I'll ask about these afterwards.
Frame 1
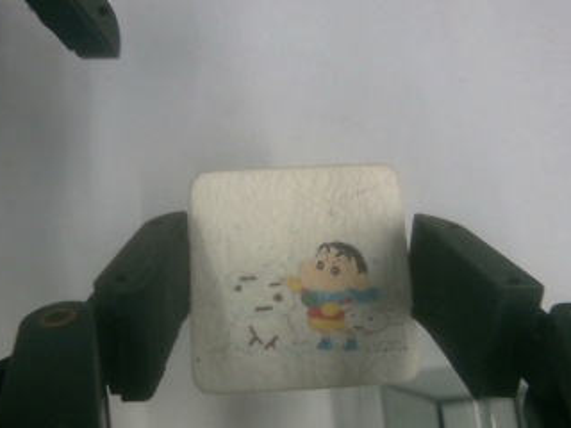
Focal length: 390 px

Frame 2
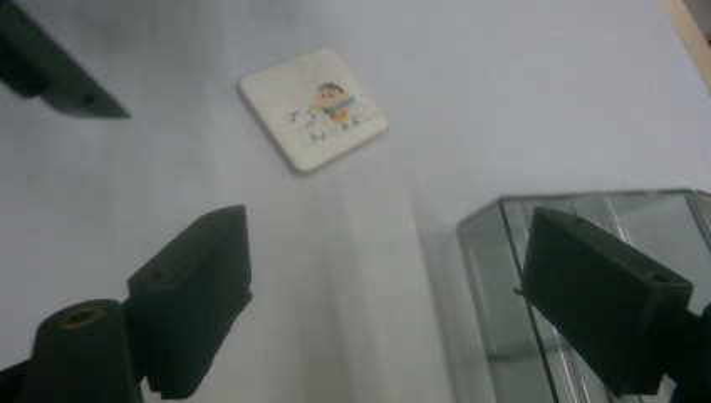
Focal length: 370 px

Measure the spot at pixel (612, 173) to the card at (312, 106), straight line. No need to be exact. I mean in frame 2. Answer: 20 cm.
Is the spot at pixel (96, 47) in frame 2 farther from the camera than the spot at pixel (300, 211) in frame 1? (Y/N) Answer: Y.
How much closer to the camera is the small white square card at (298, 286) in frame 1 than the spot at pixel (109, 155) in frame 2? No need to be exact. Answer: 7 cm.
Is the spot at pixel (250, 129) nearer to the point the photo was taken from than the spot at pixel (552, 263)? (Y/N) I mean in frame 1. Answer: Y.
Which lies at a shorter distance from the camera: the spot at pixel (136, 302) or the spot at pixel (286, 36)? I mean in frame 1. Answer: The spot at pixel (136, 302).
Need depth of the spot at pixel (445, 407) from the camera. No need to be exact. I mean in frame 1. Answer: 16 cm.
